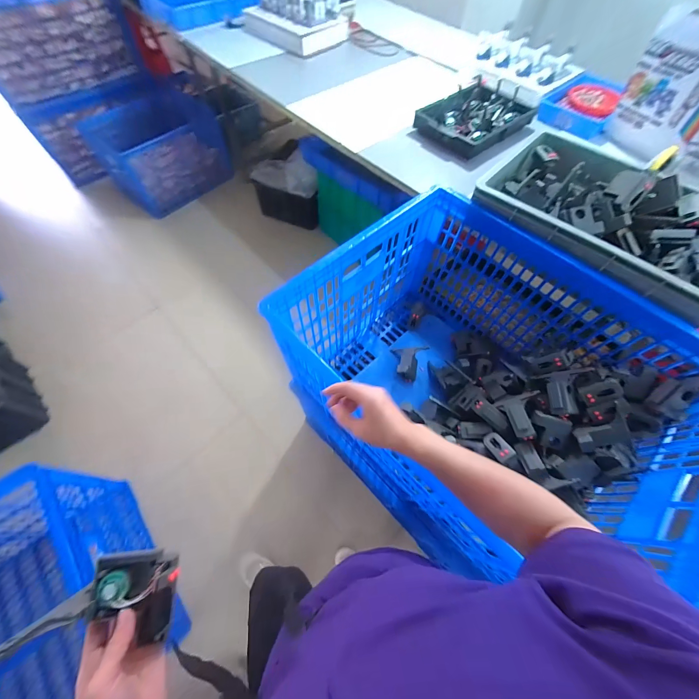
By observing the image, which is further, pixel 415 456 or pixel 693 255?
pixel 693 255

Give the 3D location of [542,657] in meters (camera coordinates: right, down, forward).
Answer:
(0.107, 0.171, 0.164)

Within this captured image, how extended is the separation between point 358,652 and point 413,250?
948mm

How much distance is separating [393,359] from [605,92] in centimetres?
149.4

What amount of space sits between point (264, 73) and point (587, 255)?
5.394 ft

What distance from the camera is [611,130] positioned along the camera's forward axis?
45.05 inches

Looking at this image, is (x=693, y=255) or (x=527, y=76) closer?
(x=693, y=255)

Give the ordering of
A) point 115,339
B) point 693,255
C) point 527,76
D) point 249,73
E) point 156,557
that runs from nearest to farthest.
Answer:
point 156,557 → point 693,255 → point 527,76 → point 249,73 → point 115,339

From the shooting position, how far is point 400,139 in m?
1.121

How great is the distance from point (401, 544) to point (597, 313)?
3.301 ft

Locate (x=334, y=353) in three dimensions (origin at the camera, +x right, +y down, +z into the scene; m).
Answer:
(-0.051, 0.014, 1.035)

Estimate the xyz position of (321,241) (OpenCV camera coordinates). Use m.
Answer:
(-0.195, -0.760, 2.080)

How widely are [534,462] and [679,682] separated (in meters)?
0.630

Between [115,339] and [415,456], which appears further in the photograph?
[115,339]

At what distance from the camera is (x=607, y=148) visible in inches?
46.04

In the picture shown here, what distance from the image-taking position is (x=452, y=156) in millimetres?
1056

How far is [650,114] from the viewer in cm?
102.3

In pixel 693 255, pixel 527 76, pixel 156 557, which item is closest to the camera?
pixel 156 557

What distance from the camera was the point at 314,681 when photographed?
8.31 inches

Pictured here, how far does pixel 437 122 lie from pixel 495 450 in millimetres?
1111

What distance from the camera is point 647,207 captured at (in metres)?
0.780

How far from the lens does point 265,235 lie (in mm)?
2039

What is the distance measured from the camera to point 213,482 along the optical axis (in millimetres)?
1244
